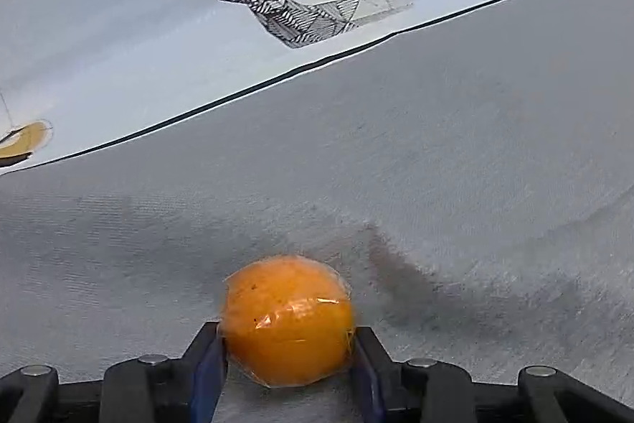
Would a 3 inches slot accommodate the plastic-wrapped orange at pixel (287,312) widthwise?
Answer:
Yes.
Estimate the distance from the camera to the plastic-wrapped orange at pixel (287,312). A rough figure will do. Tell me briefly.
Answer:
Its depth is about 5 inches.
